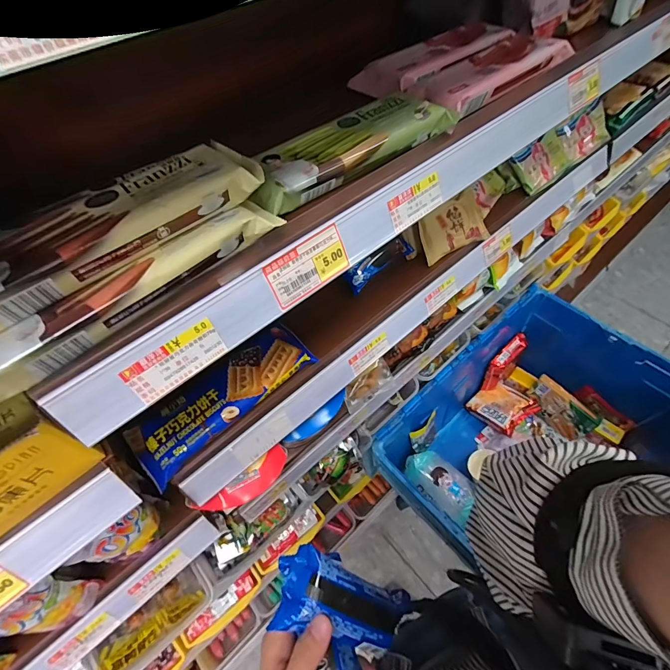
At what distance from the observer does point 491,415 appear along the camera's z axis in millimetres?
949

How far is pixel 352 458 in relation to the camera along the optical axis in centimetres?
62.9

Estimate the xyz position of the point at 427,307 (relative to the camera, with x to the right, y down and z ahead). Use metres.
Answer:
(0.130, -0.038, 0.514)

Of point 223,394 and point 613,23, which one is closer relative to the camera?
point 223,394

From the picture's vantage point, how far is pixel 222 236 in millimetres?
240

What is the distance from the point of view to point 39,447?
0.240m

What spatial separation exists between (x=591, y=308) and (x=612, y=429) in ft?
3.368

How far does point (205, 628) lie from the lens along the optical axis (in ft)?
2.387

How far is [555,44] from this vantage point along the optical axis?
386mm

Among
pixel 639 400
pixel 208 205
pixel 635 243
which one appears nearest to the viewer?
pixel 208 205

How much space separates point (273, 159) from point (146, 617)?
2.010ft

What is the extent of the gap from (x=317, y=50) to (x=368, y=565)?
135.6 centimetres

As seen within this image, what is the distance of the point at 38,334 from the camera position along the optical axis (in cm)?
19.6

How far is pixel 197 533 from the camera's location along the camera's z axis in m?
0.447

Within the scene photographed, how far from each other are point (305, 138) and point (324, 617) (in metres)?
0.373

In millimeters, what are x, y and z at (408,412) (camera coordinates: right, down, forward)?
(145, 154, 730)

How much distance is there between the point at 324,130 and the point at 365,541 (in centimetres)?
127.0

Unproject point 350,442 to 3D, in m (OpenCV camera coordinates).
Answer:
(0.028, 0.191, 0.649)

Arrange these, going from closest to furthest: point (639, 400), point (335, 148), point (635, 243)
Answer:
1. point (335, 148)
2. point (639, 400)
3. point (635, 243)

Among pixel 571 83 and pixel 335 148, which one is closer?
pixel 335 148

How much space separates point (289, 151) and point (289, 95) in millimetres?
254

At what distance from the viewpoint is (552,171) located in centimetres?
60.4

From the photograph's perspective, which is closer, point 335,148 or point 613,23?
point 335,148
